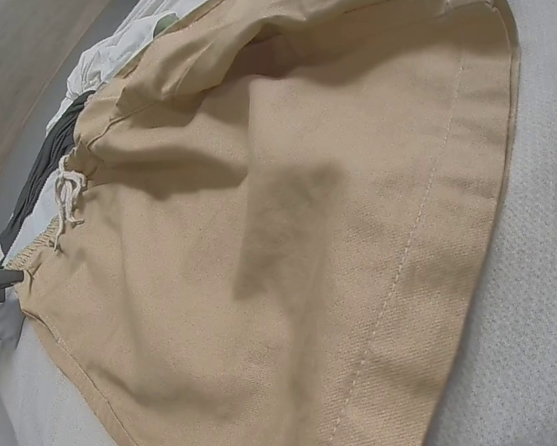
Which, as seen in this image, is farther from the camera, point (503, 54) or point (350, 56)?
point (350, 56)

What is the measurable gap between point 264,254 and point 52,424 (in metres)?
0.239

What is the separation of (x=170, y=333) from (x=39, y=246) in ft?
1.094

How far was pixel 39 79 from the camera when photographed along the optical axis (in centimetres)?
93.2

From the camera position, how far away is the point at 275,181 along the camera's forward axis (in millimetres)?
134

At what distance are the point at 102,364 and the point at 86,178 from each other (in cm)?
24.5

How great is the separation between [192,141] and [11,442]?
1217mm

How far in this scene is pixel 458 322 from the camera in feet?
0.262

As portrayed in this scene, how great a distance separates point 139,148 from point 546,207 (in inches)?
8.92

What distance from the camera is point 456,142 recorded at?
0.114 metres

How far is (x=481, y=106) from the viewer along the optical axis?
115 mm

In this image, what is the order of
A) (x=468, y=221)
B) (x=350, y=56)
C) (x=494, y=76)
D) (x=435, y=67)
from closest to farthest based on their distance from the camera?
1. (x=468, y=221)
2. (x=494, y=76)
3. (x=435, y=67)
4. (x=350, y=56)

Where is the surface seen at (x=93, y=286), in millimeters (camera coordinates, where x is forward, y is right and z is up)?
(252, -146, -43)

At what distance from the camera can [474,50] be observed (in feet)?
0.421

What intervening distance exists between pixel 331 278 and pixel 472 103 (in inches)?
3.23

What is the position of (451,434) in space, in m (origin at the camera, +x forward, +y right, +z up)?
(0.069, 0.044, -0.049)

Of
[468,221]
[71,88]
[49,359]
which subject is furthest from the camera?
[71,88]

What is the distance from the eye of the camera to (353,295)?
0.300 feet

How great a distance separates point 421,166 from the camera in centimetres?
11.0

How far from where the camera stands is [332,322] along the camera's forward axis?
0.297 ft

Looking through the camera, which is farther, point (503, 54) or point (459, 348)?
point (503, 54)

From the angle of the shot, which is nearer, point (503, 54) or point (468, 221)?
point (468, 221)

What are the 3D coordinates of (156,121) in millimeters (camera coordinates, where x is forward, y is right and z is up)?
(241, -83, 73)
